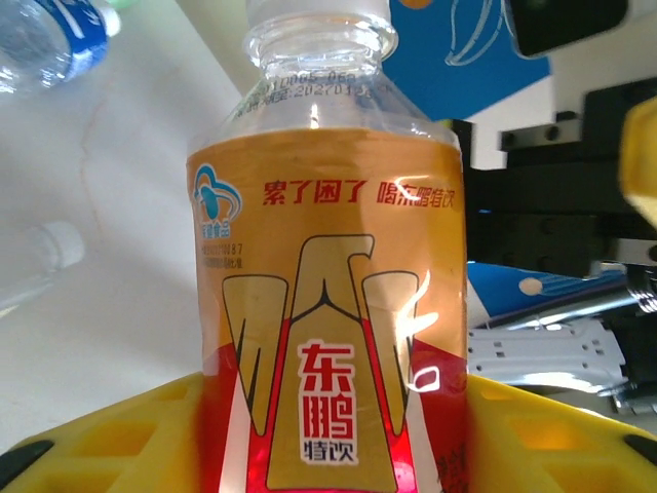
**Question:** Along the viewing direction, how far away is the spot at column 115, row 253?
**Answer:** 32.8 cm

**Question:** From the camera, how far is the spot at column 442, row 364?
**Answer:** 6.7 cm

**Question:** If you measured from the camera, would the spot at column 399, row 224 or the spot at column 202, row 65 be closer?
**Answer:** The spot at column 399, row 224

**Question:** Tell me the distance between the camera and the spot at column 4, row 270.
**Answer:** 21.5 cm

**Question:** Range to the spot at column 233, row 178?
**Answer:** 6.5 cm

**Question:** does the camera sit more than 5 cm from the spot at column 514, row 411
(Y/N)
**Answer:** Y

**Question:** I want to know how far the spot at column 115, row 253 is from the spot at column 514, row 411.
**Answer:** 33.1 cm

